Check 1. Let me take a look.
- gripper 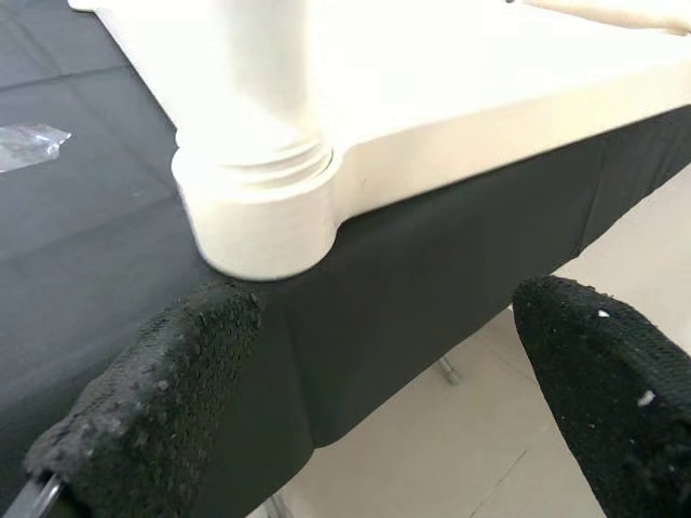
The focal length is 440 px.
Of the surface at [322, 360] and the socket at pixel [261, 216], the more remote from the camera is the surface at [322, 360].
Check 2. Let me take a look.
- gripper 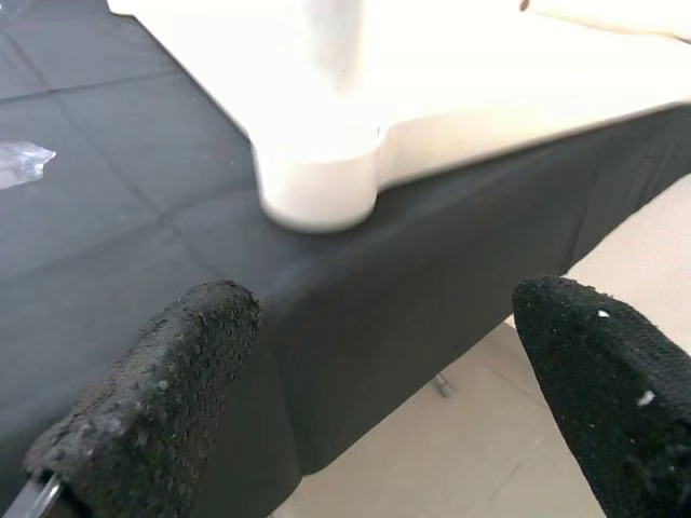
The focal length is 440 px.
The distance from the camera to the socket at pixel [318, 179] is 6.9 inches.
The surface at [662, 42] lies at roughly 13.7 inches from the camera.
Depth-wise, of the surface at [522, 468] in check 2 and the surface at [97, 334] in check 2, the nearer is the surface at [97, 334] in check 2.
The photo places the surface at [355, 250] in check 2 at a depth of 7.8 inches.
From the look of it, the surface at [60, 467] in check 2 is 2.0 inches from the camera.
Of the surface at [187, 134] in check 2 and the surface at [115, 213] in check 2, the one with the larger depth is the surface at [187, 134] in check 2.
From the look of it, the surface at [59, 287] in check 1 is 6.7 inches from the camera.
